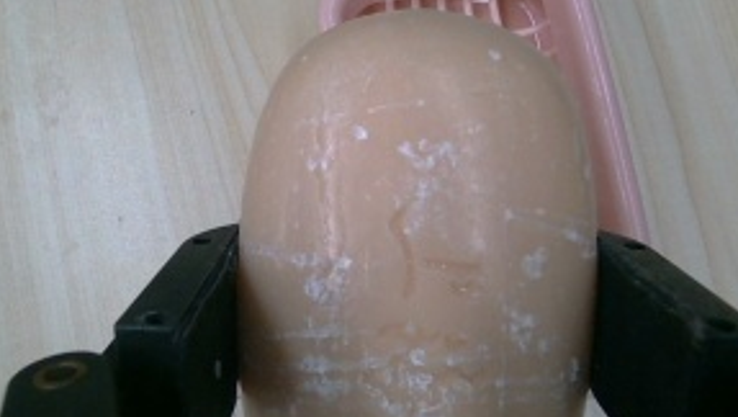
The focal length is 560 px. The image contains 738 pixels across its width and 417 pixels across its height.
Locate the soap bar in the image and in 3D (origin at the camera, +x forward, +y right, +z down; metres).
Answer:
(415, 271), at (0.071, 0.006, 0.008)

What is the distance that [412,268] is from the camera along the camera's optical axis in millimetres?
71

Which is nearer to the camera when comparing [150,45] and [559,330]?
[559,330]

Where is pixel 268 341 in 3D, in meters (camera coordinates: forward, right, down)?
(0.077, -0.014, 0.019)

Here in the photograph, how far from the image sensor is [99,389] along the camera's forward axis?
61mm

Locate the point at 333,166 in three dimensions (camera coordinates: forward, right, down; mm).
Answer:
(74, -5, -6)

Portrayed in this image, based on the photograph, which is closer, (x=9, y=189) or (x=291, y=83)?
(x=291, y=83)

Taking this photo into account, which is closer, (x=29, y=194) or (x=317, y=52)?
(x=317, y=52)

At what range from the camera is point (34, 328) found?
187 millimetres

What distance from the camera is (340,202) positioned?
0.240ft

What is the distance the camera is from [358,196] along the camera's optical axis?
73 millimetres

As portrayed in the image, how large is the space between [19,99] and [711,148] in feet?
0.81

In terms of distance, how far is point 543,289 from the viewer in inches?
2.99

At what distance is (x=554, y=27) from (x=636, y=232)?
68 millimetres

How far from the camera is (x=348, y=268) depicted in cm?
7.2

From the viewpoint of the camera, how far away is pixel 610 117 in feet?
0.54

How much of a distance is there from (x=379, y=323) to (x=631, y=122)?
165 mm

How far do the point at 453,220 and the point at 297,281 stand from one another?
2.2cm
